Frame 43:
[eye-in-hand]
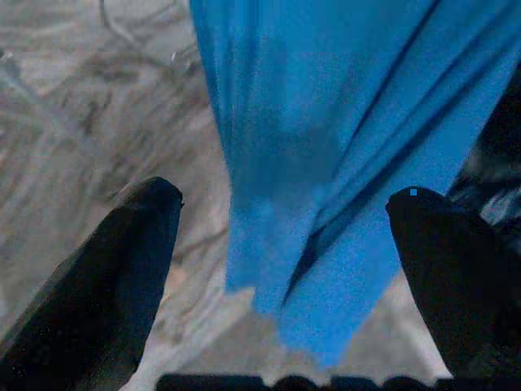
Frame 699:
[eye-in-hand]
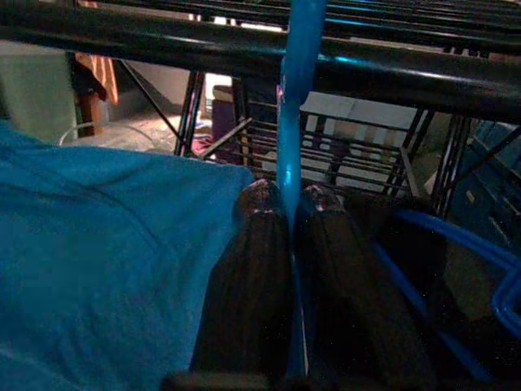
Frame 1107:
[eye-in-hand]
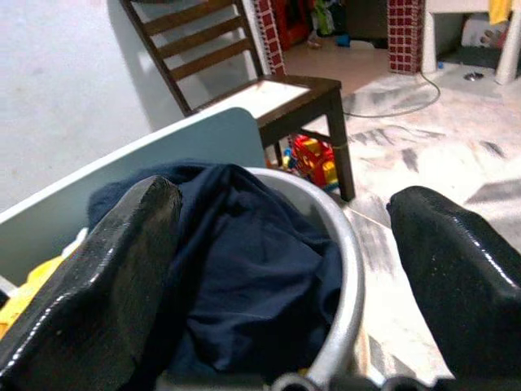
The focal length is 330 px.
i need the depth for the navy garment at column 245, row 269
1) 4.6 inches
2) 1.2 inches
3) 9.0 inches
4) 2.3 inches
3
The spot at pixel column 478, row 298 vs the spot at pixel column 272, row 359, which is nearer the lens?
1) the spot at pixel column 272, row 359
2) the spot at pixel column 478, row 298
2
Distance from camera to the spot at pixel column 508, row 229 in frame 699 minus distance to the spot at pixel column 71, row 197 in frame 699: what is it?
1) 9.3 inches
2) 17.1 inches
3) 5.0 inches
2
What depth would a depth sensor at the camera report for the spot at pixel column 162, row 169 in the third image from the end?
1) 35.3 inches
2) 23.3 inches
1
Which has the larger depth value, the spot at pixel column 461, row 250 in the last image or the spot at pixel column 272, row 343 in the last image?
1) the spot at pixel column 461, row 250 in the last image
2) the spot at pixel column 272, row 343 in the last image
2
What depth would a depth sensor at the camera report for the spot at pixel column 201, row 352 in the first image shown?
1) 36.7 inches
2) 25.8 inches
2
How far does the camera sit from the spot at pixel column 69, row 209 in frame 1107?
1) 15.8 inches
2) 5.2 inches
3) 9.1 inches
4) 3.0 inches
1
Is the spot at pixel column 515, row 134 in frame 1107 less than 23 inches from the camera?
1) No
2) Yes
1
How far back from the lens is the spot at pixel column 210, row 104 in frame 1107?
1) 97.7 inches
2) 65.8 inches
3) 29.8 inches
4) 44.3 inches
4
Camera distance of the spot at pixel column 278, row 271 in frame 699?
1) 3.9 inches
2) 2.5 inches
2
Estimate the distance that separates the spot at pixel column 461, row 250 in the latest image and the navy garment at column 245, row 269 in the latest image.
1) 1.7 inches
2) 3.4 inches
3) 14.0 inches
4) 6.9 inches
4
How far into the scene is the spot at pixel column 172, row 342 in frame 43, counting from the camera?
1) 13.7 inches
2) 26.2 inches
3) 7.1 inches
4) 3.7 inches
2
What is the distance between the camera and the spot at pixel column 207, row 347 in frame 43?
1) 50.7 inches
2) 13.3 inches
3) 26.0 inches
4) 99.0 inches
3
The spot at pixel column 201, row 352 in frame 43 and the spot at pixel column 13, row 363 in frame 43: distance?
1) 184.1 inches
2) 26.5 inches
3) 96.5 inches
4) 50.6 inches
2
